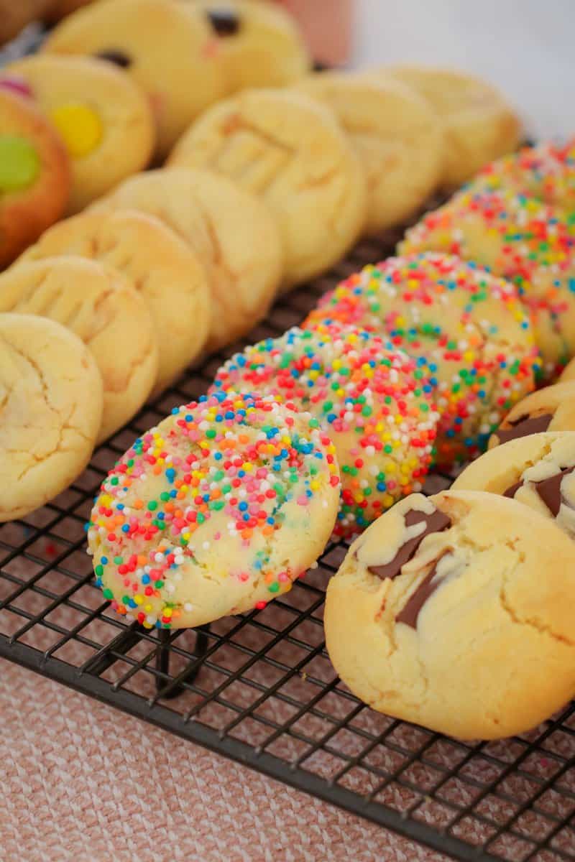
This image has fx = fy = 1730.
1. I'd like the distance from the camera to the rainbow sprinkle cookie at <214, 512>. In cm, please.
Approximately 37.2 centimeters.
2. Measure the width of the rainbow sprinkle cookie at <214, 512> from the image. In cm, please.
5.9 centimeters
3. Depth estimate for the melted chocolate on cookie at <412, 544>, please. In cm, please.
Approximately 36.3 centimeters.
